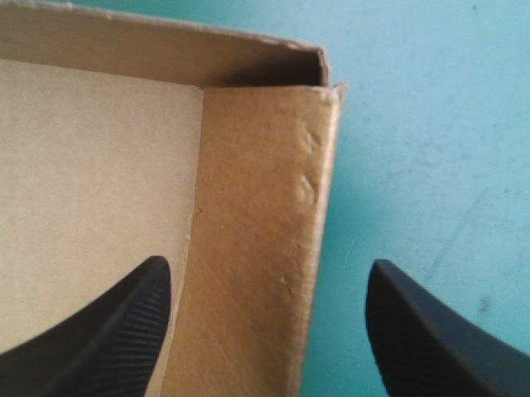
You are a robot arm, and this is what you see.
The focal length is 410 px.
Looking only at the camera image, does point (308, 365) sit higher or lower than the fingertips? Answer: Lower
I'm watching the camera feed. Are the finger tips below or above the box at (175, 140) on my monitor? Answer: Below
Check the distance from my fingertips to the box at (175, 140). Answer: About 98 mm
